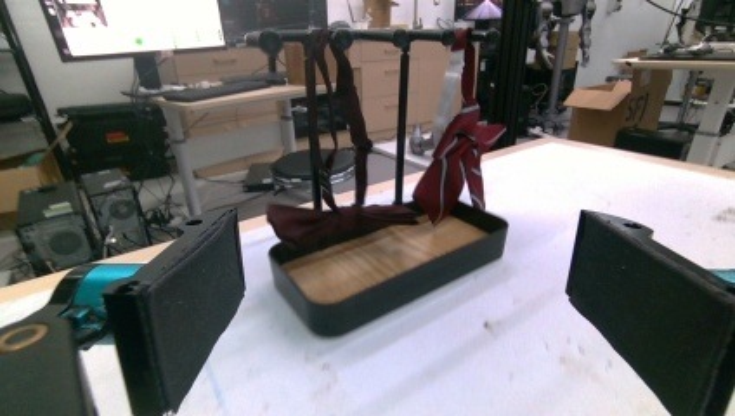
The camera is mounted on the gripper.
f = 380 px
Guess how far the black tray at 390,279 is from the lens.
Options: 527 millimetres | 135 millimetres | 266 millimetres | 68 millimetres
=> 266 millimetres
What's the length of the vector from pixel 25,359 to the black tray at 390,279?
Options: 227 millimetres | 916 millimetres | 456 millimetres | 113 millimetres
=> 227 millimetres
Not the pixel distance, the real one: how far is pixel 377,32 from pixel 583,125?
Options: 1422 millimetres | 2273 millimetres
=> 2273 millimetres
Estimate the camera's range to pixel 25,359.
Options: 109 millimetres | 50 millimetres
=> 50 millimetres
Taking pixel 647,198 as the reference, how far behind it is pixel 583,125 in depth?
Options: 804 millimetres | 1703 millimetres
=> 1703 millimetres
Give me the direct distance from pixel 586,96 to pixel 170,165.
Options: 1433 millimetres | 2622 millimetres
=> 2622 millimetres
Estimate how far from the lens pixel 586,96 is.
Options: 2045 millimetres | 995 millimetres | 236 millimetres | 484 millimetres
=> 2045 millimetres
